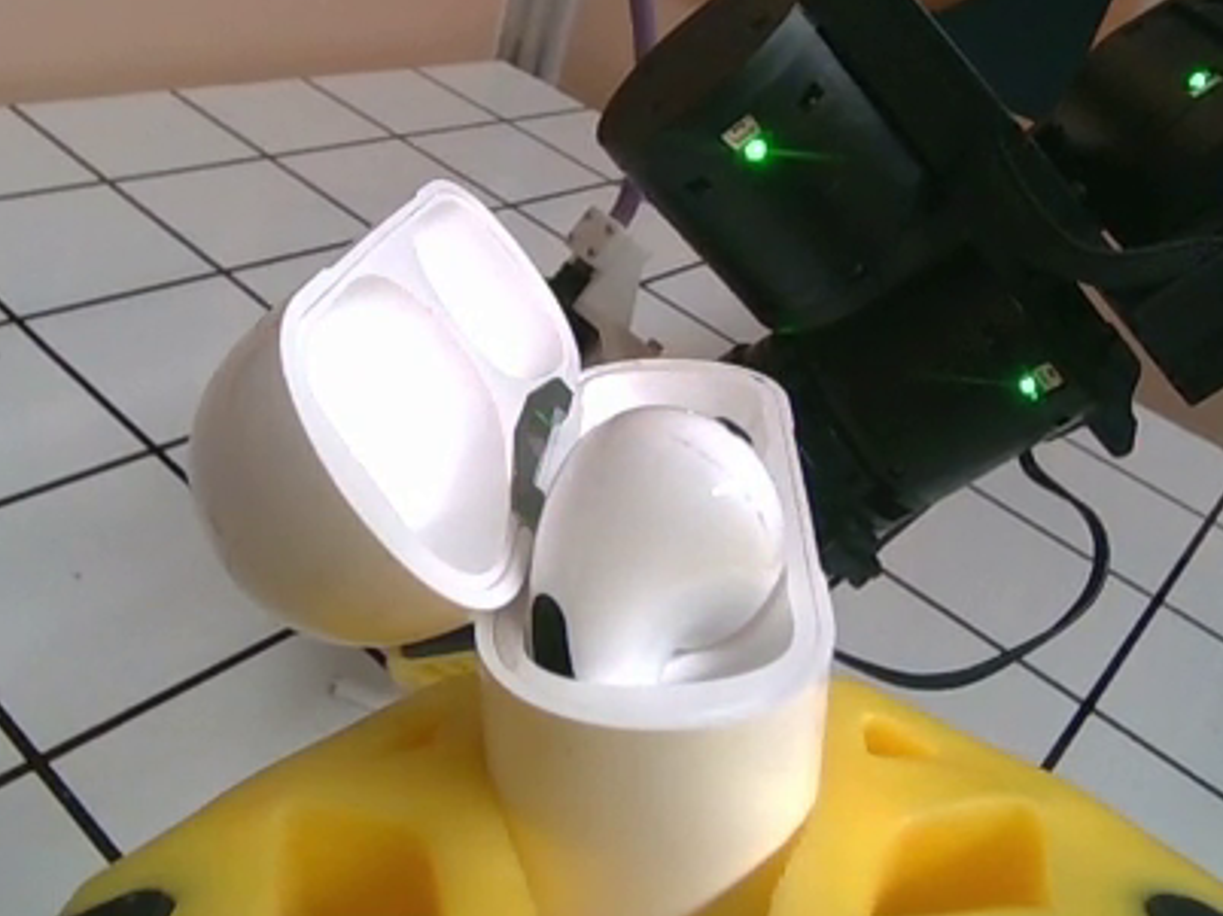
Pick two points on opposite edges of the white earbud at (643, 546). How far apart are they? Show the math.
Real span: about 1.4 cm
Opposite edges: (533, 546), (780, 546)
Span in pixels = 780 - 533 = 247 px
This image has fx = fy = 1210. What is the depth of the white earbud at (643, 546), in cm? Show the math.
Distance from the camera = focal length * real span / span in pixels = 1210 * 1.4 / 247 = 6.9 cm
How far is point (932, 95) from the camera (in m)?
0.24
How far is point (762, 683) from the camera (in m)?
0.07
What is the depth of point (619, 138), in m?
0.25
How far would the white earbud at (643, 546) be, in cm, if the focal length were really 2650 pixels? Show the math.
Distance from the camera = focal length * real span / span in pixels = 2650 * 1.4 / 247 = 15.0 cm
